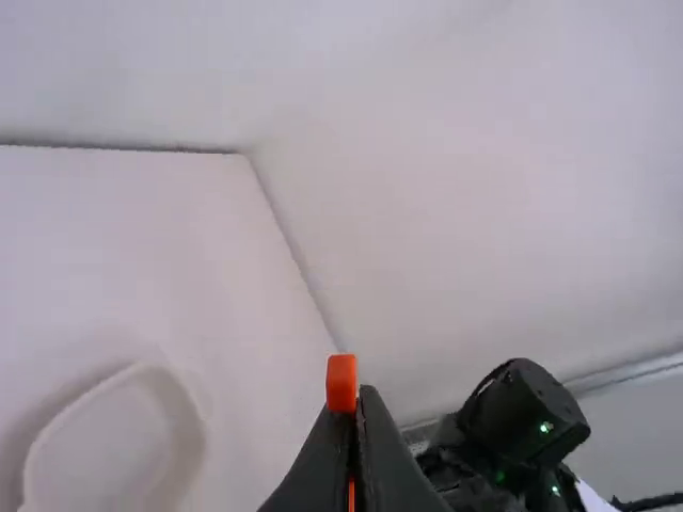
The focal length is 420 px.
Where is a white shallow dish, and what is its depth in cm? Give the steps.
Pixel: (122, 450)
Opposite edges: (36, 437), (204, 437)
Span in the image = 204 − 36 = 168 px
True span ≈ 16.4 cm
Depth = focal length × true span ÷ span in the image = 420 × 16.4 ÷ 168 = 41.0 cm
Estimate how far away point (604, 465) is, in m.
0.91
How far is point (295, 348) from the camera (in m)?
0.84
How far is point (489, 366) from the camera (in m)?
0.96
